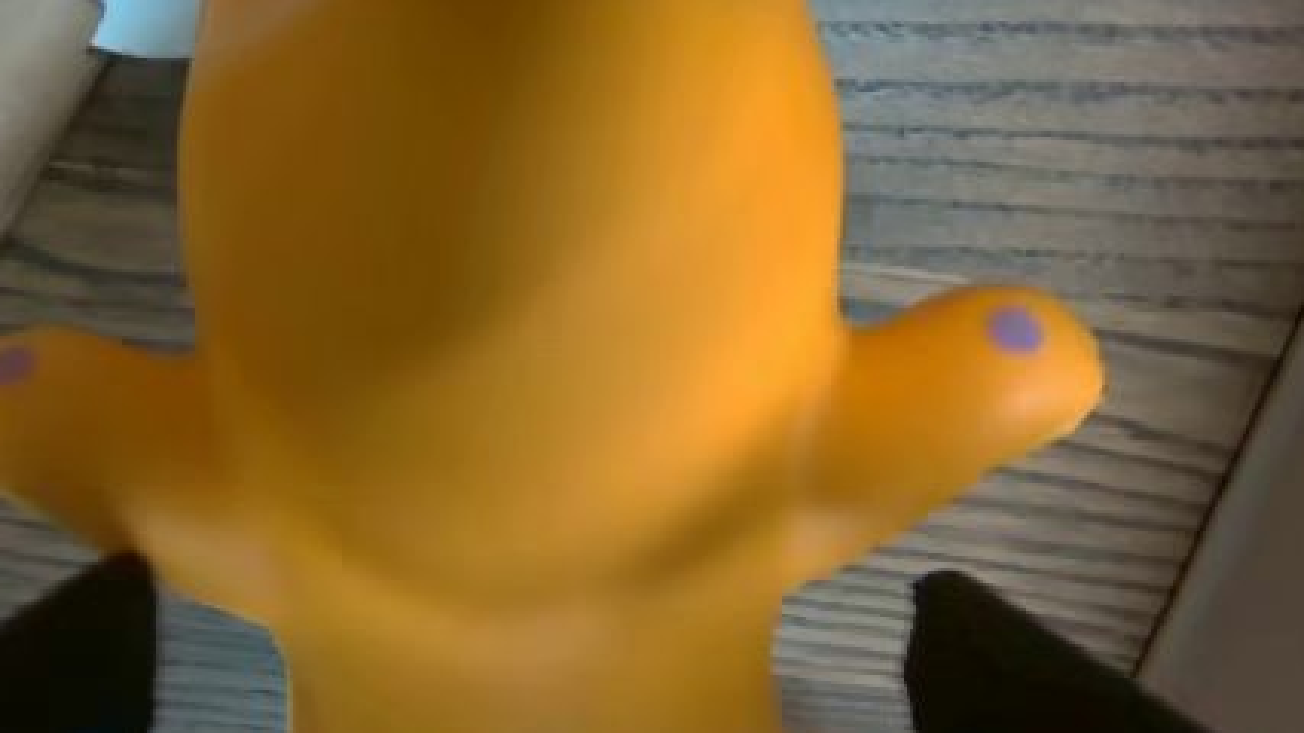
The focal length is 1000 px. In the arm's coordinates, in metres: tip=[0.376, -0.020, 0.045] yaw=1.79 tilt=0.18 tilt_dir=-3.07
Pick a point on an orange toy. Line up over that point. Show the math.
Orange toy: pixel (539, 313)
Where the gripper would land: (531, 604)
Error right in the image ≈ 0.001 m
Error up in the image ≈ 0.035 m
Image right, in the arm's axes = (cos(yaw), sin(yaw)) = (cos(1.79), sin(1.79)) = (-0.217, 0.976)
Image up, in the arm's axes = (-sin(yaw), cos(yaw)) = (-0.976, -0.217)
Move = error right × image right + error up × image up = 0.001 × (-0.217, 0.976) + 0.035 × (-0.976, -0.217) = (-0.034, -0.007) m
Goal = tip + move = (0.376, -0.020) + (-0.034, -0.007) = (0.342, -0.027) m
Distance to move = √((-0.034)² + (-0.007)²) = 0.035 m
Already lined up (within 0.02 m)? 0.035 ≥ 0.02, so no
